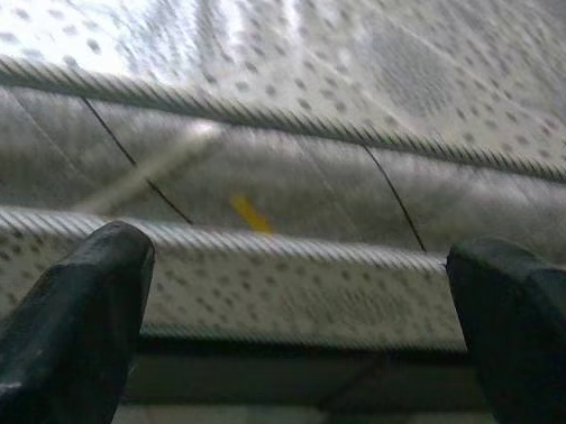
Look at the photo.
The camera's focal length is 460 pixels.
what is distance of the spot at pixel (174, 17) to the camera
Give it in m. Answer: That's 0.281 m.
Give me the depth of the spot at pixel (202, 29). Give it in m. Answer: Somewhere near 0.281 m.
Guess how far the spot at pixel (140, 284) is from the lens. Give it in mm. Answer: 89 mm, roughly.
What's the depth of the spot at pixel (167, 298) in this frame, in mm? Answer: Approximately 314 mm.
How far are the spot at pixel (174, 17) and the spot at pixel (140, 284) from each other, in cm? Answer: Close to 23.6 cm.
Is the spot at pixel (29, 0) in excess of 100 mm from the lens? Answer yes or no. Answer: yes
